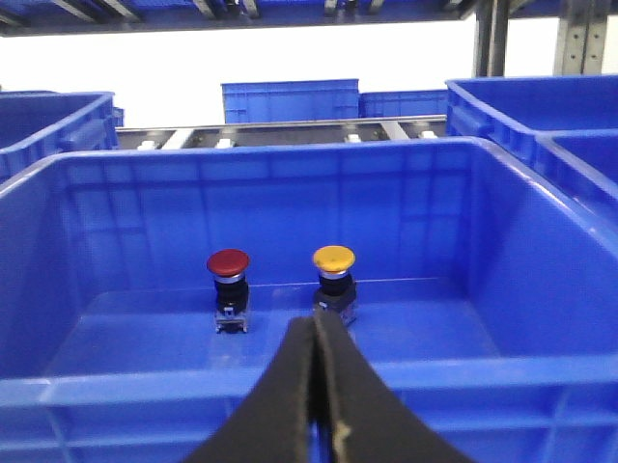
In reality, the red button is 3.9 centimeters wide.
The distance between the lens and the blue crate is 18.5 centimeters.
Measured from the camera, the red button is 43.5 centimeters away.
